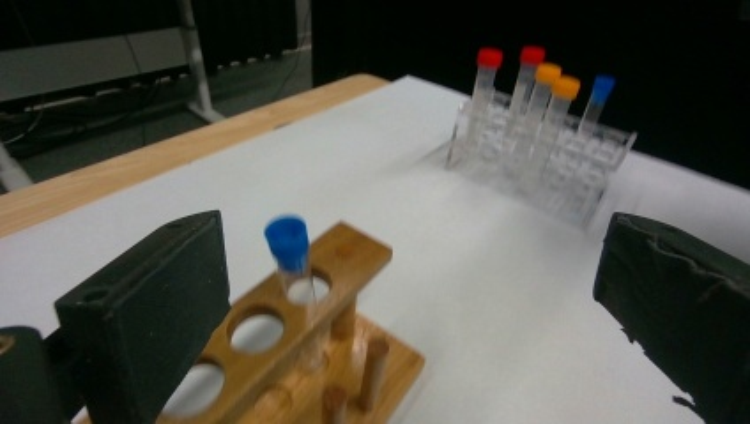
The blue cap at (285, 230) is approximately 0.5 inches in width.
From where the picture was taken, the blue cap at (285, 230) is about 5.8 inches away.
